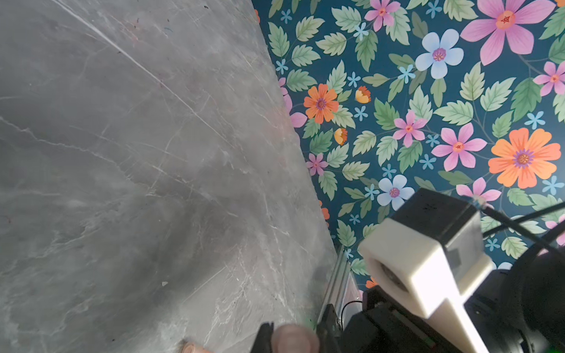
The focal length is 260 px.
Looking at this photo, what's the depth of point column 337, row 248? Roughly is fine. Reply in plain English. I'd say 0.71 m.
Looking at this photo, what's the depth of point column 288, row 30? Roughly is fine. Reply in plain English. I'd say 0.65 m.
Looking at this photo, what's the depth of point column 283, row 253? Roughly is fine. Reply in plain English. I'd say 0.43 m.
